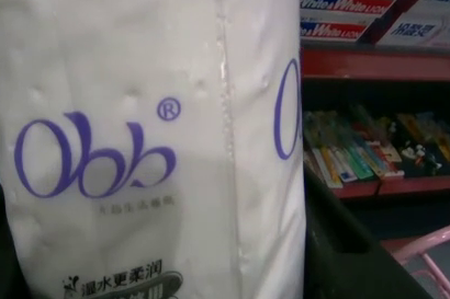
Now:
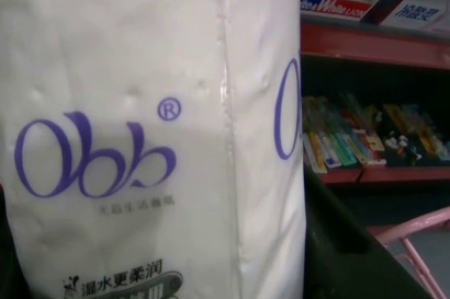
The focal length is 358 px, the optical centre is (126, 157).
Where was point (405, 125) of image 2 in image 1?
[421, 134]
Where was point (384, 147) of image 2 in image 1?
[401, 157]
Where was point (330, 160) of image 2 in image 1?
[345, 174]
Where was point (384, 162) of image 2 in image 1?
[402, 173]
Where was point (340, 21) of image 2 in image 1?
[337, 43]
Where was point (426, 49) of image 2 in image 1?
[427, 63]
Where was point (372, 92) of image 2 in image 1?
[384, 103]
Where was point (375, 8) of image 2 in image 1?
[370, 28]
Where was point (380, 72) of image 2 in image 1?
[389, 83]
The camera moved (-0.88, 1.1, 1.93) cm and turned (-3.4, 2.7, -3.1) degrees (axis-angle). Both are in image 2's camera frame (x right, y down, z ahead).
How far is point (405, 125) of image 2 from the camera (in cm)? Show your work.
Match in image 1: (421, 134)
Lens distortion: too large to triangulate
Depth ≈ 103.3 cm
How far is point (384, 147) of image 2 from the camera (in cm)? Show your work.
Match in image 1: (401, 157)
Lens distortion: small
Without the rotation = (401, 157) rotated by (3.4, -2.7, 3.1) degrees = (375, 150)
Disparity in x = 375 − 384 = -9 px, too small to triangulate
Depth ≈ 97.4 cm
